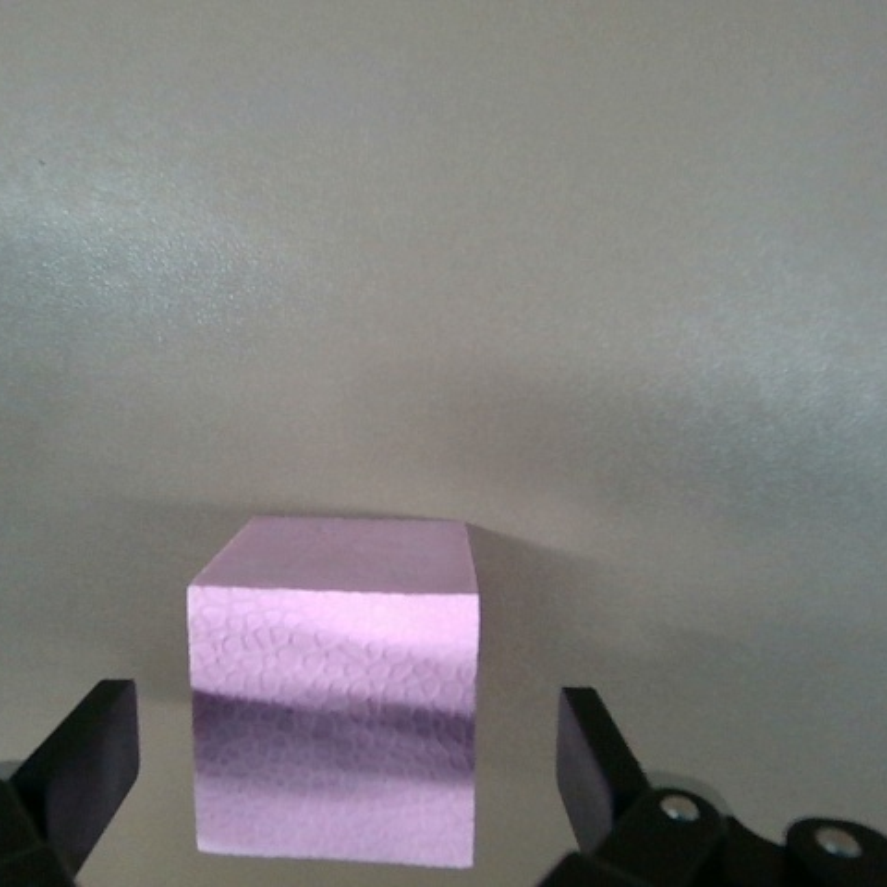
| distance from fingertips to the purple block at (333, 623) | 1.4 in |
